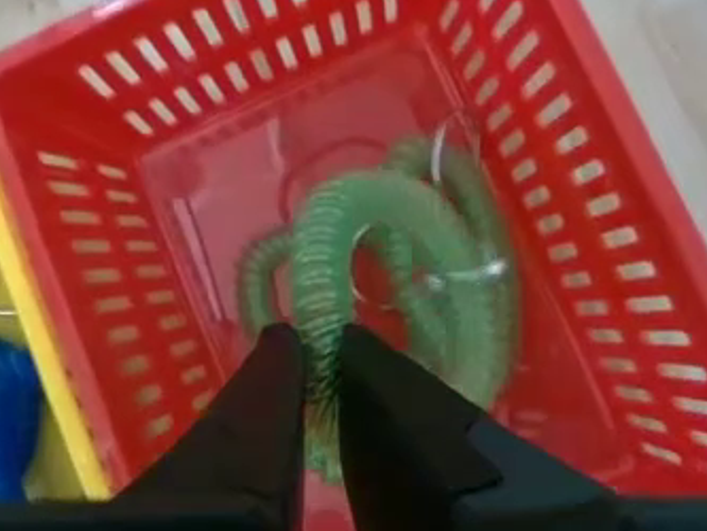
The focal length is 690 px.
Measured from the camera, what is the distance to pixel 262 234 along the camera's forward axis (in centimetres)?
17.9

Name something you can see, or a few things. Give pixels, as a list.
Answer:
- green keychain (366, 266)

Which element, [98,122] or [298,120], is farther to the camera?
[298,120]

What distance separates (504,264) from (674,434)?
48 millimetres

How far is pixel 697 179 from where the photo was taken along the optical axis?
0.182 m

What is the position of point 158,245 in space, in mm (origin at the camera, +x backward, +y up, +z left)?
(-175, 5, 51)

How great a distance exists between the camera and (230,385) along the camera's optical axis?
0.084 metres

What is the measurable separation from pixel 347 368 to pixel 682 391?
0.263 feet

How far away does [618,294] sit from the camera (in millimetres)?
149

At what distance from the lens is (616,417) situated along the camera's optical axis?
0.172 m

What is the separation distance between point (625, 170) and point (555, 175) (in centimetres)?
2.5

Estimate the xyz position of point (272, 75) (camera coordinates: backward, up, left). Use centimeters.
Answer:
(-17.1, 4.8, 2.1)

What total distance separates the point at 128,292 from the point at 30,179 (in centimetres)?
3.5

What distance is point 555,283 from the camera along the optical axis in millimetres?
173

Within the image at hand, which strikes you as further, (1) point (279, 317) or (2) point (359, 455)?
(1) point (279, 317)

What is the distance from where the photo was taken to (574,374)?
17.6cm

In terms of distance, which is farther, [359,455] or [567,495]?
[359,455]

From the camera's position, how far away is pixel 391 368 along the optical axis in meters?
0.090
